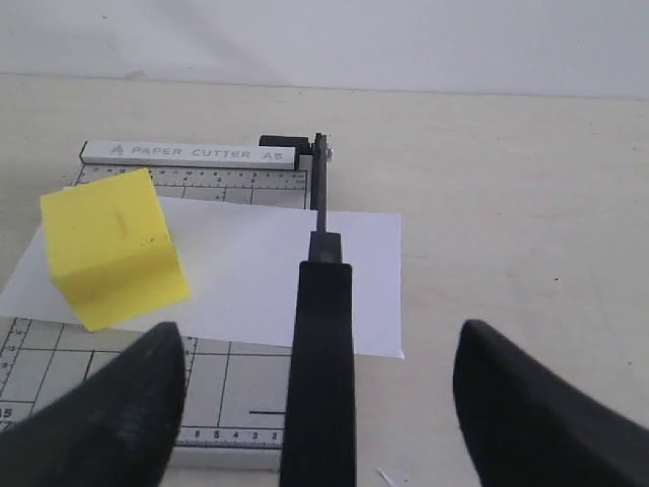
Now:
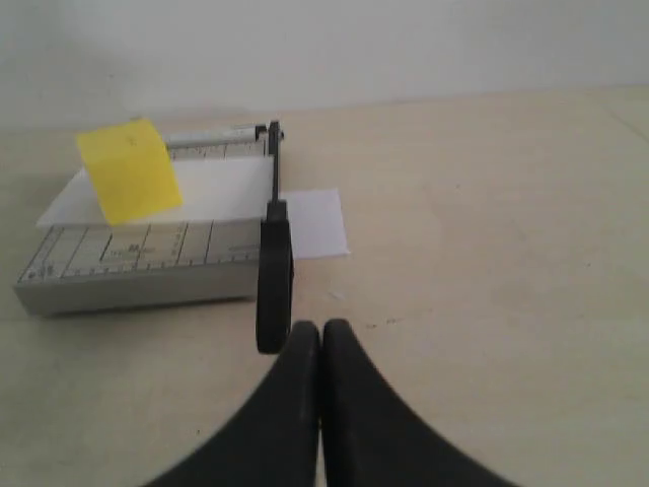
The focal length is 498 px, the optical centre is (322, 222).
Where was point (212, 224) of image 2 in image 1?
[229, 350]
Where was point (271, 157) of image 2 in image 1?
[314, 212]
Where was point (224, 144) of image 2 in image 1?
[252, 170]
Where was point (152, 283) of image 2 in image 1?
hidden
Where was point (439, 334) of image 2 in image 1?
out of view
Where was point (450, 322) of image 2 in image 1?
out of view
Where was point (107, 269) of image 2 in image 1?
hidden
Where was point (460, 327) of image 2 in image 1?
out of view
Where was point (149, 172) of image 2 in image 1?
[144, 275]
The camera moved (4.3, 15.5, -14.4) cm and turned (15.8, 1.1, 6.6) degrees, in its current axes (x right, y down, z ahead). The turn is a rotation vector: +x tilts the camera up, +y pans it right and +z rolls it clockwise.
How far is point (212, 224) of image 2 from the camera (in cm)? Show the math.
Same point in image 1: (229, 350)
Lens distortion: small
Without the rotation = (229, 350) rotated by (-15.8, -1.1, -6.6) degrees = (233, 525)
Disparity in y = 525 - 224 = 301 px
Pixels from centre = 525 - 222 = 303 px
Depth = (focal length * move down - pixels from centre * move ahead) / disparity = (498 * 15.5 - 303 * (-14.4)) / 301 = (7719 - (-4363.2)) / 301 = 12082.2 / 301 = 40.1 cm
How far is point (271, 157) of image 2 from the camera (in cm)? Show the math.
Same point in image 1: (314, 212)
Lens distortion: small
Without the rotation = (314, 212) rotated by (-15.8, -1.1, -6.6) degrees = (311, 354)
Disparity in y = 354 - 157 = 197 px
Pixels from centre = 354 - 222 = 132 px
Depth = (focal length * move down - pixels from centre * move ahead) / disparity = (498 * 15.5 - 132 * (-14.4)) / 197 = (7719 - (-1900.8)) / 197 = 9619.8 / 197 = 48.8 cm
